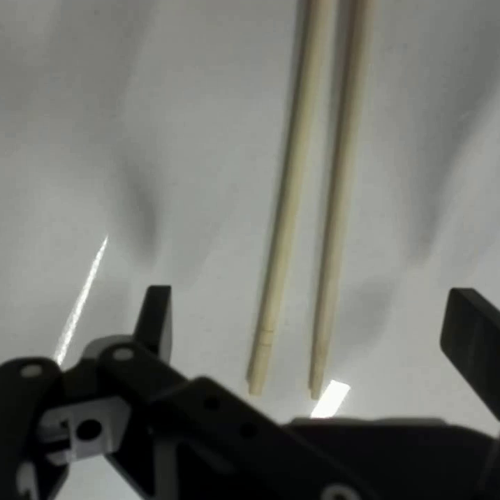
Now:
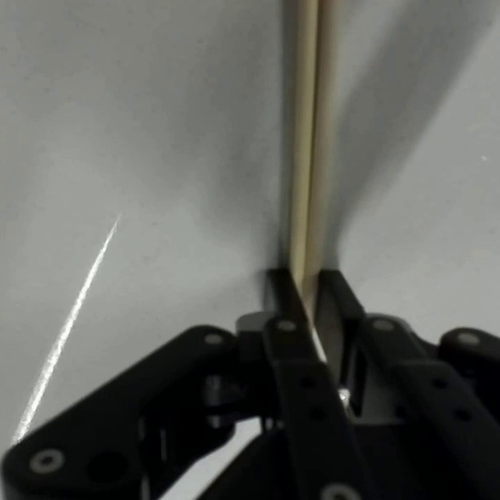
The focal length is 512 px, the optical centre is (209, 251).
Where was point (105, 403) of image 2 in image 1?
on the gripper
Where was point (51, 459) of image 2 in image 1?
on the gripper
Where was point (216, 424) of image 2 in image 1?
on the gripper
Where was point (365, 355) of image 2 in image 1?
on the gripper
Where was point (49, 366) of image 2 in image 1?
hidden
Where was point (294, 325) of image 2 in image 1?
on the gripper
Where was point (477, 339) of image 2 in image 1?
on the gripper
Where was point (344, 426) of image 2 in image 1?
on the gripper
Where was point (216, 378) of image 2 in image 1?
on the gripper
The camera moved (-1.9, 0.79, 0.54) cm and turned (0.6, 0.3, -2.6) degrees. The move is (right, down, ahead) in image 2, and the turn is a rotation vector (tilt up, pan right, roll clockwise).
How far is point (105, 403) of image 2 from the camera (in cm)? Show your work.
Match in image 1: it moves with the camera, so can't triangulate
Depth by eye ≈ 9.8 cm
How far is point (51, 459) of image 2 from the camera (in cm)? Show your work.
Match in image 1: it moves with the camera, so can't triangulate
Depth by eye ≈ 8.4 cm
